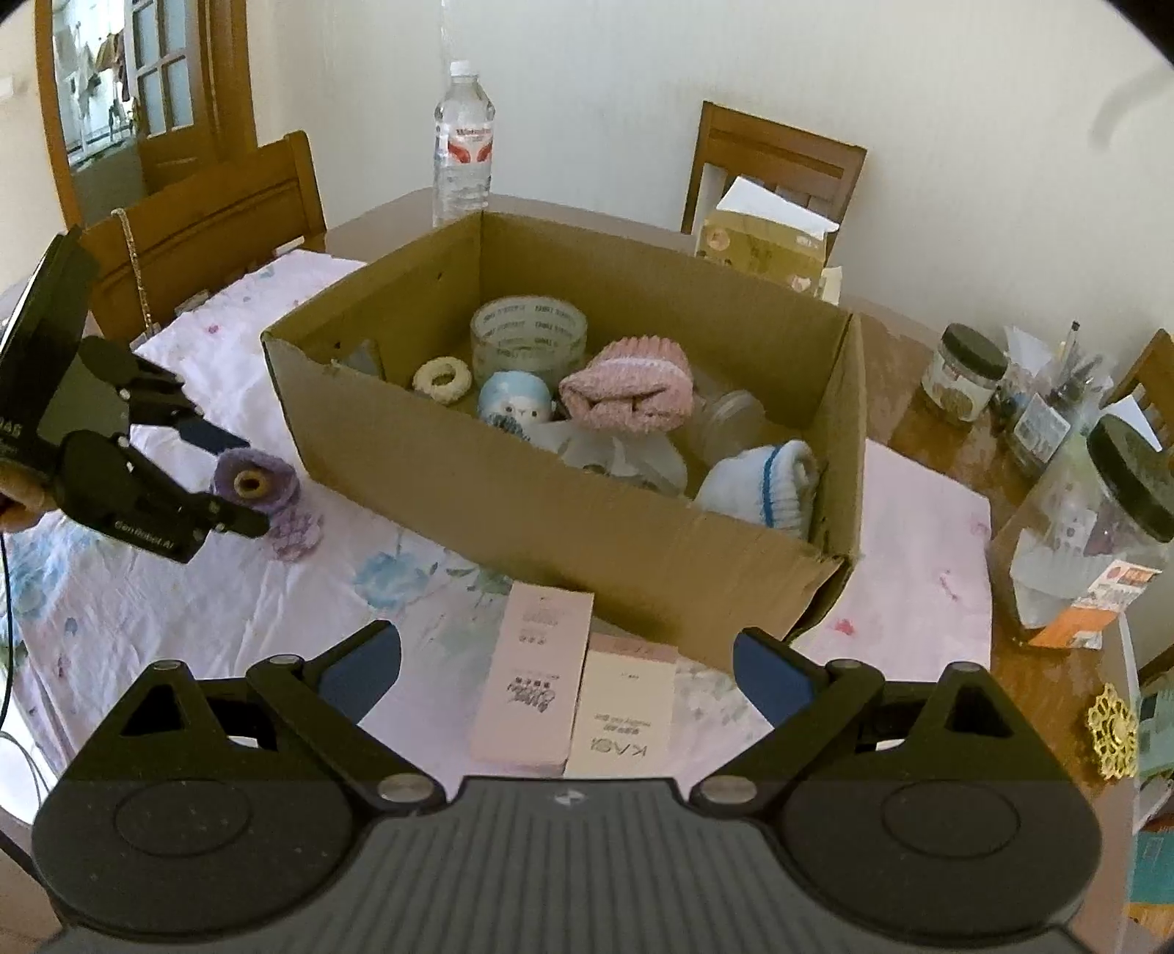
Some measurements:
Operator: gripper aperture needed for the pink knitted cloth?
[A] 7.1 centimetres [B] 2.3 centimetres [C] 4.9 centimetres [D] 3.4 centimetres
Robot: A
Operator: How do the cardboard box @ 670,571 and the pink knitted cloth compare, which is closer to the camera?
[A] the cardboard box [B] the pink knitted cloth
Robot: A
